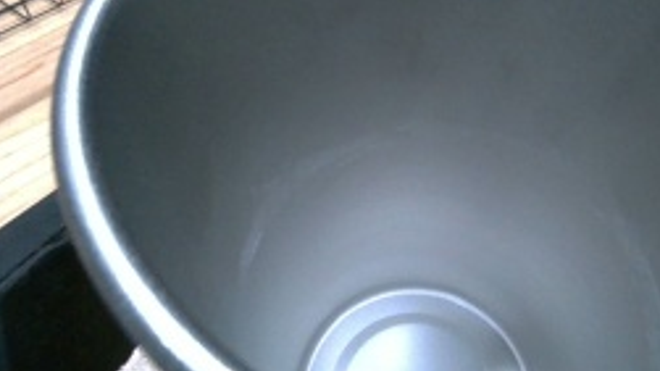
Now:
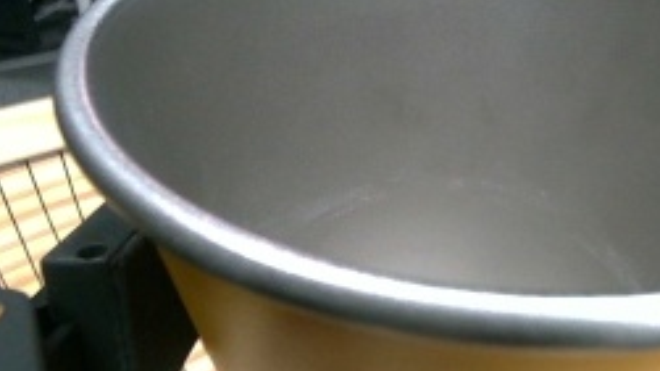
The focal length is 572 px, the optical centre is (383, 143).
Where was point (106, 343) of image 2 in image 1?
on the gripper
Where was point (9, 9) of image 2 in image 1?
out of view
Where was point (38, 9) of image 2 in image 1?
out of view
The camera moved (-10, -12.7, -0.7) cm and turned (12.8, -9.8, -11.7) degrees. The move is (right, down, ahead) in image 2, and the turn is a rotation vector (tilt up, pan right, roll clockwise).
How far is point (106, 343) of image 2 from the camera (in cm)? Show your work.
Same point in image 1: it moves with the camera, so can't triangulate
Depth by eye: about 6.8 cm
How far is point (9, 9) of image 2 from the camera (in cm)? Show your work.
Same point in image 1: out of view, so can't triangulate
Depth by eye: about 138.4 cm
